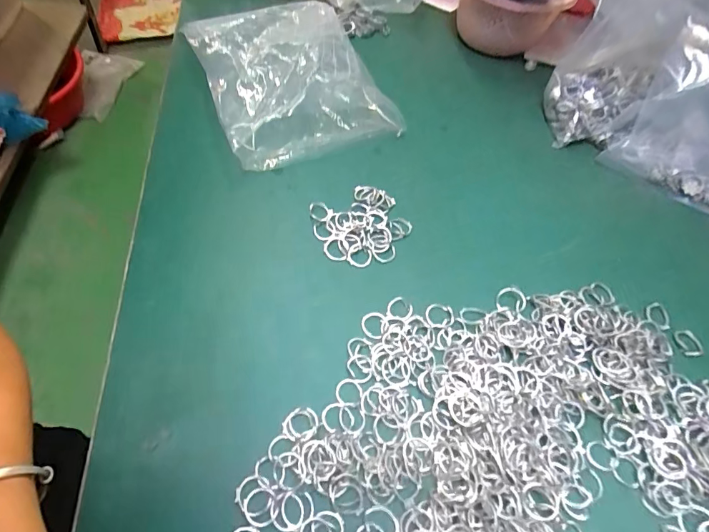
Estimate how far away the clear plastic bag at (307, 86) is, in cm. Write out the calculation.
Opposite edges: (181, 29), (405, 128)
Actual size ≈ 28.1 cm
Apparent size = √((405 − 181)² + (128 − 29)²) = 245 px
Focal length ≈ 440 px
Depth = focal length × actual size / apparent size = 440 × 28.1 / 245 = 50.5 cm
